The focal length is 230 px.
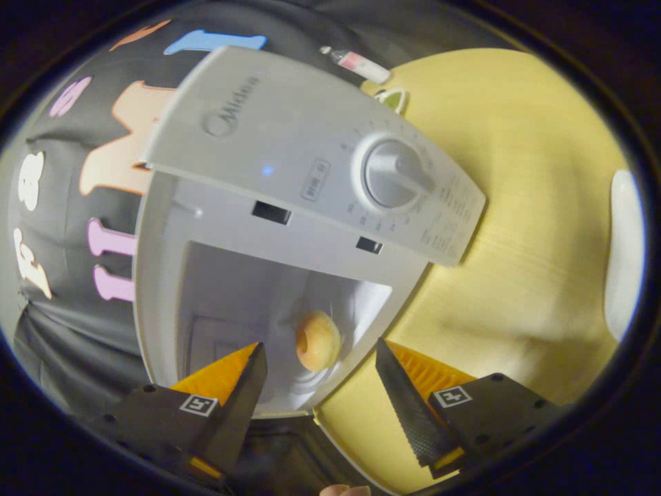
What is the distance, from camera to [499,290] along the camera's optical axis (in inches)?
6.91

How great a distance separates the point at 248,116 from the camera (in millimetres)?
86

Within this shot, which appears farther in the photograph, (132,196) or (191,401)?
(132,196)

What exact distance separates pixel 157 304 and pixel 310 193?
0.15 metres

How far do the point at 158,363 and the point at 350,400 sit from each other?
0.30m

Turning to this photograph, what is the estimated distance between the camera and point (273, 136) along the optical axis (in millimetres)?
97

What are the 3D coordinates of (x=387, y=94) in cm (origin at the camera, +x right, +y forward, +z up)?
(14.6, 40.1, 42.2)

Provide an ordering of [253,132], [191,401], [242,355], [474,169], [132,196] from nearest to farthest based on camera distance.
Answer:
[191,401] < [253,132] < [242,355] < [474,169] < [132,196]

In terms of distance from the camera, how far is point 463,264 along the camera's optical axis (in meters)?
0.22

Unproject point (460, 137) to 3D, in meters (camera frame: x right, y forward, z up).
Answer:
(0.192, 0.243, 0.182)

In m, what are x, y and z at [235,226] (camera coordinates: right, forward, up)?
(-0.062, 0.134, 0.016)

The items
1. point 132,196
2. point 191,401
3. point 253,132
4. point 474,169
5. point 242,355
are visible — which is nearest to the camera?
point 191,401

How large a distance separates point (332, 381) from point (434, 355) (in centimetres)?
15.9

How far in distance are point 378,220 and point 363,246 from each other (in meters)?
0.05

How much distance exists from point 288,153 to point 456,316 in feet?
0.79

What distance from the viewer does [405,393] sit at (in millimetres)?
81

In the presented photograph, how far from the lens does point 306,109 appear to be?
0.10 m

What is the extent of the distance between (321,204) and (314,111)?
2.42 inches

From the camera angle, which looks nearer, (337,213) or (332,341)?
(337,213)

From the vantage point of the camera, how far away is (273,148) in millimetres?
100

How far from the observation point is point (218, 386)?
0.08 m

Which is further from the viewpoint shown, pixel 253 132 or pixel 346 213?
pixel 346 213

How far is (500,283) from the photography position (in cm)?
17.6
